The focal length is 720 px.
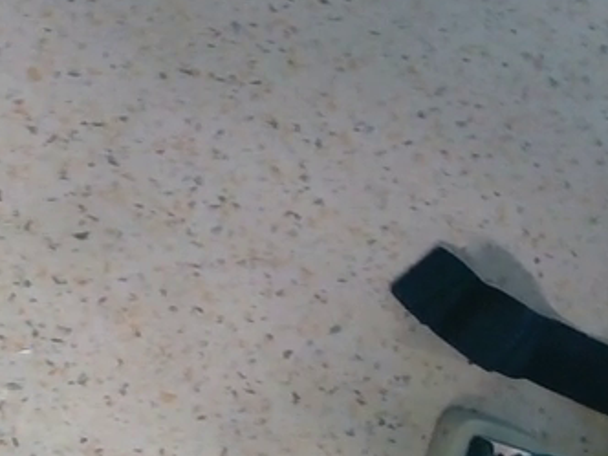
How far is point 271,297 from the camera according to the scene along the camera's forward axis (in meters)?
0.241

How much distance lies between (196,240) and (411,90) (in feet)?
0.306

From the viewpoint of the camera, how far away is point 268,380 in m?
0.240

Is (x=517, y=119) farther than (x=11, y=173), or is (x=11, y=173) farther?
(x=517, y=119)

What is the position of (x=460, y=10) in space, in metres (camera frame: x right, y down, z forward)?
(0.055, -0.078, 0.266)

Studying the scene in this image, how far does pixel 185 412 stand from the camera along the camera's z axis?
0.756ft

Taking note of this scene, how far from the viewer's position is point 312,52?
0.246 m

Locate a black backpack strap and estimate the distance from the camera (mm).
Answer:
(526, 339), 245 mm

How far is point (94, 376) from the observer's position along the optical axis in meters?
0.220

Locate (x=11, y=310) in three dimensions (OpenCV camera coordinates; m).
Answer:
(-0.091, 0.026, 0.211)

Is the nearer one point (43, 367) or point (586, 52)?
point (43, 367)

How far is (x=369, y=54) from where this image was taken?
0.253m

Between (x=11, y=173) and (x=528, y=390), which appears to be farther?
(x=528, y=390)

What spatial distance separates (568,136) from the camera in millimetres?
281

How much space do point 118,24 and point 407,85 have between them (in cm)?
10.3

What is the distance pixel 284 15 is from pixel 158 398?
0.440 feet

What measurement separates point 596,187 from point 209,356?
0.160m

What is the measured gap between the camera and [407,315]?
0.847 feet
